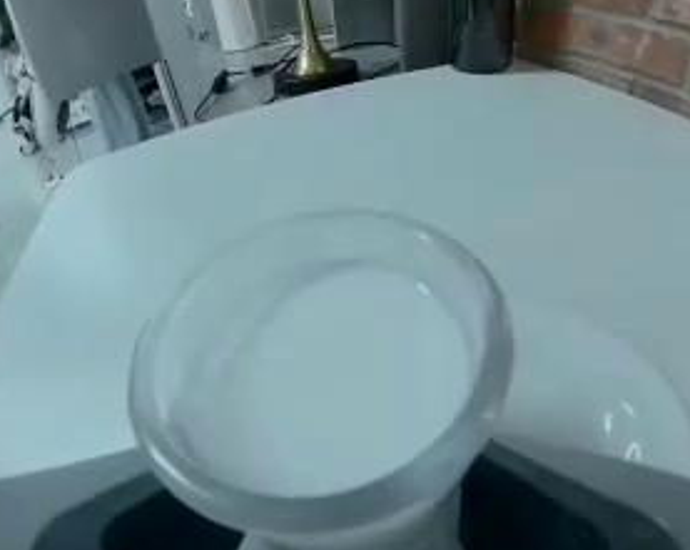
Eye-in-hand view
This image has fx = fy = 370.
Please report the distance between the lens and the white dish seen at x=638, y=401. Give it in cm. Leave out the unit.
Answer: 10.0
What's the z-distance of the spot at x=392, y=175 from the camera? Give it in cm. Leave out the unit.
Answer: 24.4
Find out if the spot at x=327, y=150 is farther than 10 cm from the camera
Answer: Yes.
